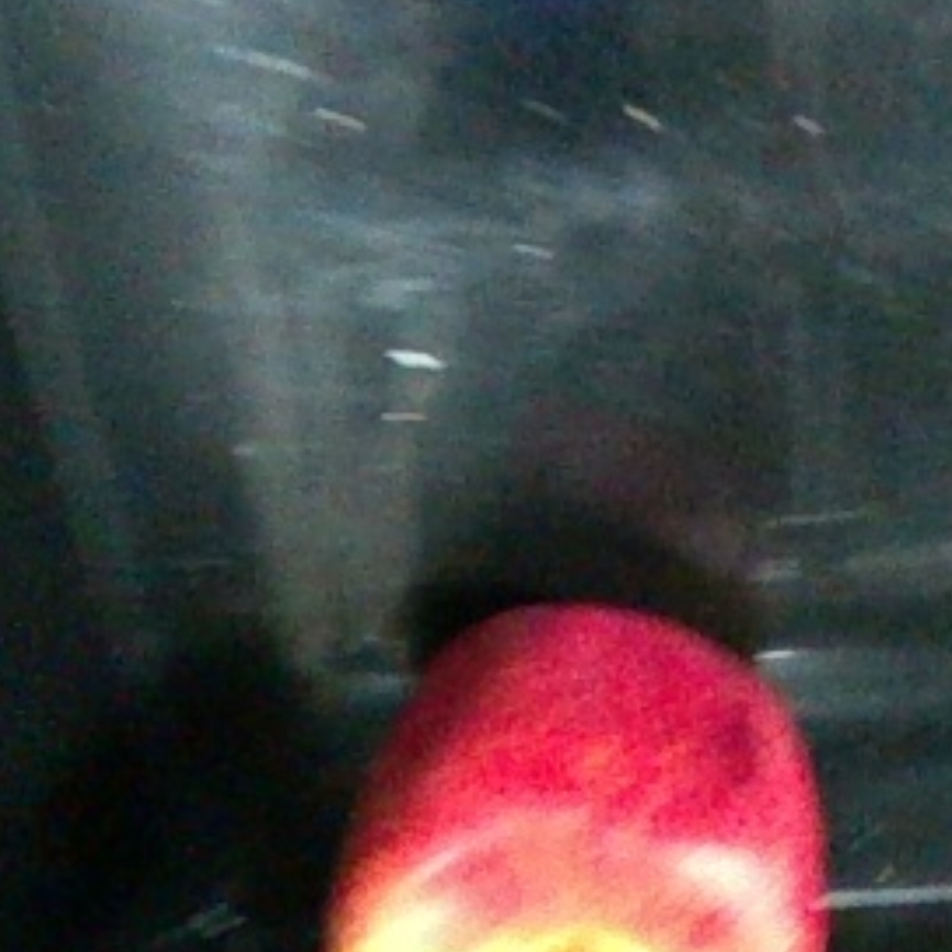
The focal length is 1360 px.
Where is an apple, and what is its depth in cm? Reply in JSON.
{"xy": [579, 876], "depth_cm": 17.7}
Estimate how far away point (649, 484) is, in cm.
21.5
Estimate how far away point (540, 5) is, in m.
0.18
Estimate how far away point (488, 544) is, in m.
0.22
